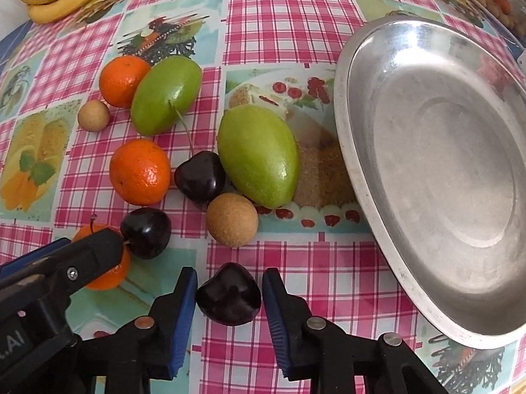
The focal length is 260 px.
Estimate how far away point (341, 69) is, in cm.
11.5
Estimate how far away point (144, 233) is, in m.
0.125
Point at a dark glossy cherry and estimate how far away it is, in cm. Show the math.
Location: (146, 228)
Edges: (137, 209), (158, 254)
Apparent size = √((158 − 137)² + (254 − 209)²) = 50 px
Real size ≈ 2.6 cm
Depth = focal length × real size / apparent size = 260 × 2.6 / 50 = 13.5 cm
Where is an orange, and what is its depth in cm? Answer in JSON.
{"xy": [139, 169], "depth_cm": 12.5}
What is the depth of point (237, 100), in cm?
15.9
